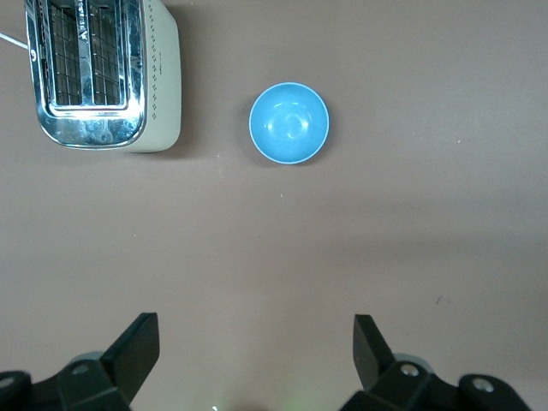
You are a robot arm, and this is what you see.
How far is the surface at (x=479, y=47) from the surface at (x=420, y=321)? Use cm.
Approximately 51.9 centimeters.
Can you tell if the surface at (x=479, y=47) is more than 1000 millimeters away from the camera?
Nope.
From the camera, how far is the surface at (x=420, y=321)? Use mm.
Approximately 654 millimeters.
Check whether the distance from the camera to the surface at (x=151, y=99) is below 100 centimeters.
Yep.
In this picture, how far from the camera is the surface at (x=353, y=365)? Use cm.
Approximately 66.8 centimeters.
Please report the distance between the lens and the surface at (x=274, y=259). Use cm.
Approximately 64.6 centimeters.
